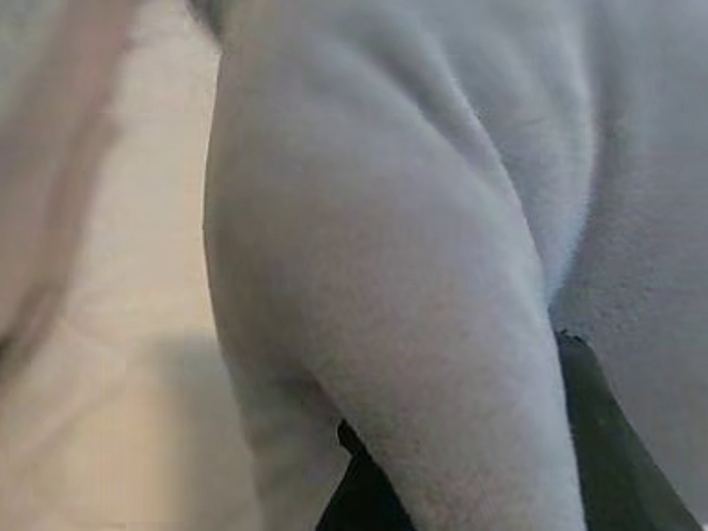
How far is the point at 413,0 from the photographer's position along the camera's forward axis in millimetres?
106

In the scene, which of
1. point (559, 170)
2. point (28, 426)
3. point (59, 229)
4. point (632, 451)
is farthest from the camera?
point (59, 229)

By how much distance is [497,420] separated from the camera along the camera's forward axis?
0.060 metres

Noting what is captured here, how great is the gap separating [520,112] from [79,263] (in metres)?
0.485

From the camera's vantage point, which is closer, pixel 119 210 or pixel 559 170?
pixel 559 170

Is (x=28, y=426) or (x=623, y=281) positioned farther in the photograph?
(x=28, y=426)

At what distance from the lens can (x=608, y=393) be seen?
0.068 metres

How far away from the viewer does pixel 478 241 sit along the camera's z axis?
0.236 feet

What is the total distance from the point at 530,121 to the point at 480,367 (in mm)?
47

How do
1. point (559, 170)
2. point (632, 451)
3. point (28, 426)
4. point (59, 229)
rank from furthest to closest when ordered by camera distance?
point (59, 229) → point (28, 426) → point (559, 170) → point (632, 451)

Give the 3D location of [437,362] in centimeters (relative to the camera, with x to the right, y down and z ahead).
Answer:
(0.7, 0.8, 6.3)

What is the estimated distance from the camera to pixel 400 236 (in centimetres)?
7.2

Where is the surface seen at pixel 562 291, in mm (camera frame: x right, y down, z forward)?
(28, 4, 98)

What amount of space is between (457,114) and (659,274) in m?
0.036

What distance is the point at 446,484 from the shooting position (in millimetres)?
59

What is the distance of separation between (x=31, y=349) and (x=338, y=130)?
16.58 inches

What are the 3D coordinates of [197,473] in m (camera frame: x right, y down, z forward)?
(-0.077, 0.105, 0.376)

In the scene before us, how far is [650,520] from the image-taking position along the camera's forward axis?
0.186 ft

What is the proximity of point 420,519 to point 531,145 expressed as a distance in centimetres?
5.5

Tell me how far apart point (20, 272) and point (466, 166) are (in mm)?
460

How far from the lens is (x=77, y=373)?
1.440 ft

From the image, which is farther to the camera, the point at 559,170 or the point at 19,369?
the point at 19,369

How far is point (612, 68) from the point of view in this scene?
4.28 inches
